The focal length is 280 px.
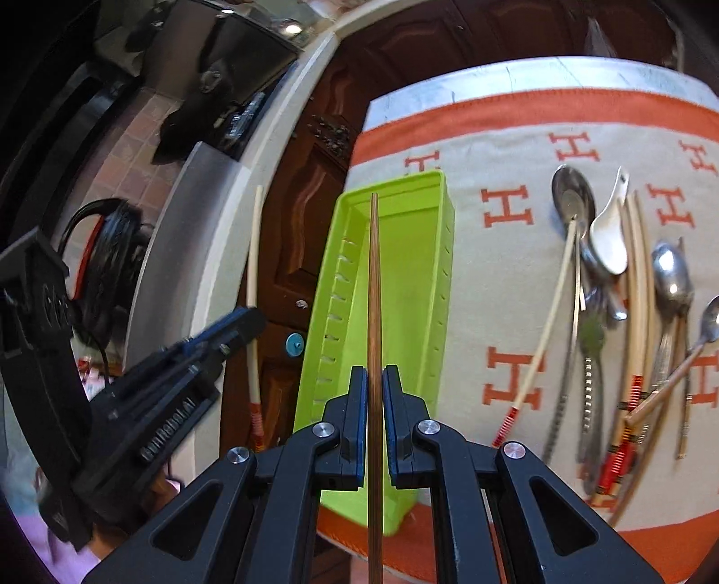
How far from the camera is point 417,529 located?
18.8 cm

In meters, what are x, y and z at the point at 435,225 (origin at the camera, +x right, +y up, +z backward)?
(0.062, 0.081, -0.259)

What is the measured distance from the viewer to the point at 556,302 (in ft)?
0.595

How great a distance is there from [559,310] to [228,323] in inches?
9.14

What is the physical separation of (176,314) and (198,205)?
16.0 centimetres

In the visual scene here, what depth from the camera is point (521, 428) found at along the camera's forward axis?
0.569 ft

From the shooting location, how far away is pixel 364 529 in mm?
217

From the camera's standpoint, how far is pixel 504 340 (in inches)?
7.86

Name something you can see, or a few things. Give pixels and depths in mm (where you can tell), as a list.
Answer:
- dark brown chopstick (375, 279)
- white ceramic spoon (609, 238)
- green tray (432, 216)
- H-patterned cloth (508, 279): 209 mm

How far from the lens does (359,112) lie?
1.978 ft

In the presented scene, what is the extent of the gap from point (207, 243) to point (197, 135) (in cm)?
38.6

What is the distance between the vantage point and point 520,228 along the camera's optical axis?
21.1 cm

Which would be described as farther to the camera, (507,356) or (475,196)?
(475,196)

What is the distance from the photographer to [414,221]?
0.897 feet

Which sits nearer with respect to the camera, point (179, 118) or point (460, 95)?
point (460, 95)

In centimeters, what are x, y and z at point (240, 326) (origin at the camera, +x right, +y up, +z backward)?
(-7.8, -1.1, -15.0)

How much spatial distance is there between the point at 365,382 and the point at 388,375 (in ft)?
0.036

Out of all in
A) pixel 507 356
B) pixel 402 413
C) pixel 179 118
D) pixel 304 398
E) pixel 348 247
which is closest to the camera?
pixel 402 413
